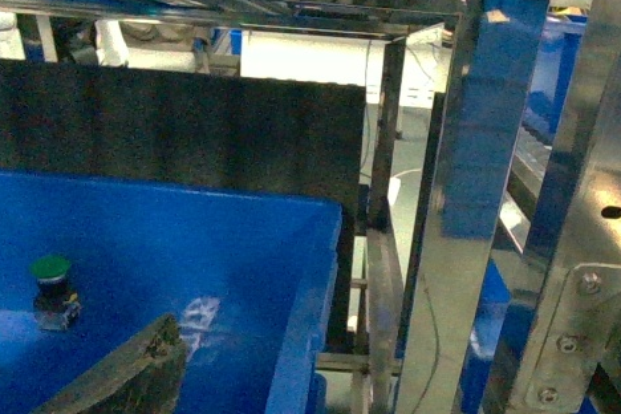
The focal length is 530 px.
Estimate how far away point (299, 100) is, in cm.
50.7
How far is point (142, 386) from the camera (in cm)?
8.5
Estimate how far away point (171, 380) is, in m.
0.098
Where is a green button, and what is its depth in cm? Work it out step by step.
Pixel: (53, 291)
Edges: (53, 255), (58, 330)
Apparent size = sqrt((58 - 53)^2 + (330 - 255)^2) = 75 px
True size ≈ 8.0 cm
Depth = focal length * true size / apparent size = 530 * 8.0 / 75 = 56.5 cm
